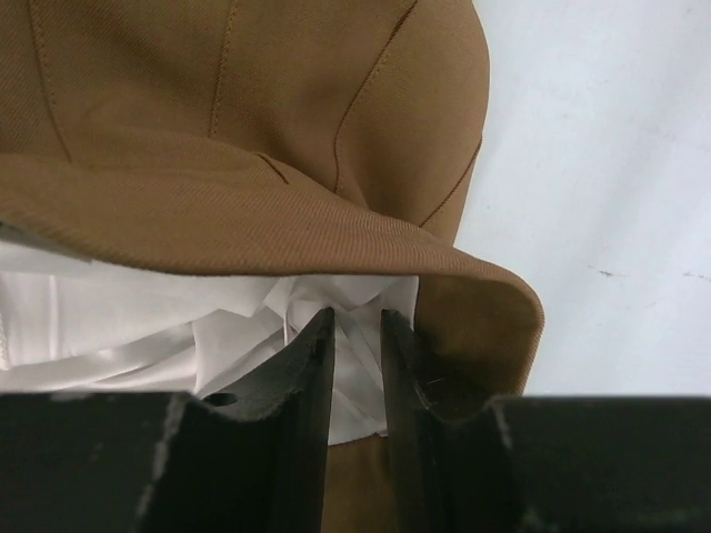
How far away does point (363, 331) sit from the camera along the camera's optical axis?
5.91 inches

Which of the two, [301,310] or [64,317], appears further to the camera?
[301,310]

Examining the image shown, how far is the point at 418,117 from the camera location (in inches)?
5.56

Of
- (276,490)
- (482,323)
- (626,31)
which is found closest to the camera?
(276,490)

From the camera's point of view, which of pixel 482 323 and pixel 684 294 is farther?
pixel 684 294

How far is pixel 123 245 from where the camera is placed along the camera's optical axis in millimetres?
69

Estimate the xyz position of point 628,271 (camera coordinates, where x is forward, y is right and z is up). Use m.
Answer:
(0.215, 0.134, -0.001)

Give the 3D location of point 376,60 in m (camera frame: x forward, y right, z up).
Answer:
(0.133, 0.005, 0.065)

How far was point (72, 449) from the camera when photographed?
0.032m

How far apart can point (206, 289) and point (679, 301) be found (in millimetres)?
234

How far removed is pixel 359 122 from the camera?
14.4 cm

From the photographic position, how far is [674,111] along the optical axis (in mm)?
187

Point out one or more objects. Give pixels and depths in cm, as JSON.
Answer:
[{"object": "folded brown waistband", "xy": [223, 133], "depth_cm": 14.3}]

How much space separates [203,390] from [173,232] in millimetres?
99

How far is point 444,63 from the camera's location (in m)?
0.134

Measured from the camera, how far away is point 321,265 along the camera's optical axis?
0.074 metres

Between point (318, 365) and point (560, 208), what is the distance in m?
0.151

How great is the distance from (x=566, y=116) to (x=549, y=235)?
2.10 inches
